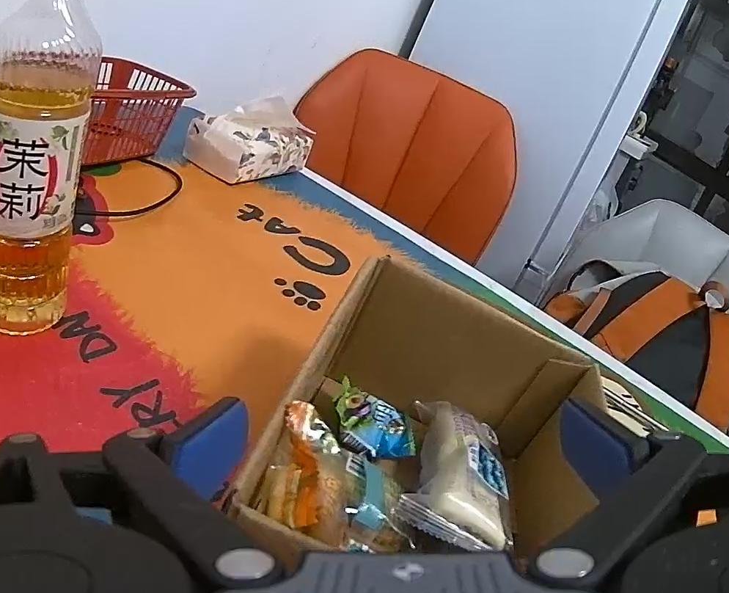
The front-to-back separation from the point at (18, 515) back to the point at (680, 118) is 273.9cm.
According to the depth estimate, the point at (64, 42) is 22.5cm from the camera.
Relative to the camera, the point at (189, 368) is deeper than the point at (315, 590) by 28.2cm.
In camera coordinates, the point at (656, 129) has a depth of 287.3cm.
